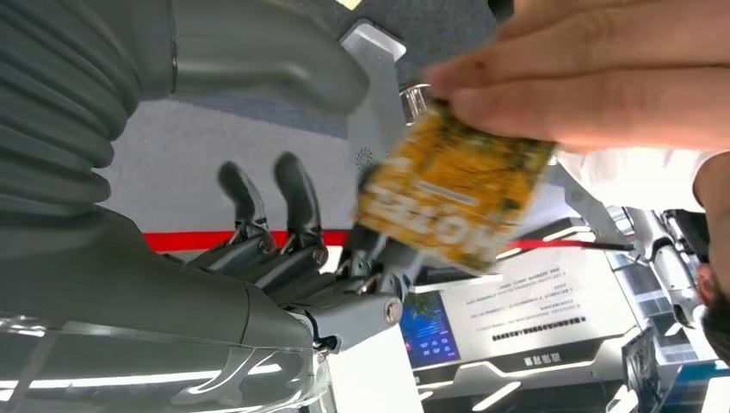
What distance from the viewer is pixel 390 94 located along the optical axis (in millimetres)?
1583

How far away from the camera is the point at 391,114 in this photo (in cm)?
152.5

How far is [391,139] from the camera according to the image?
1.458 metres
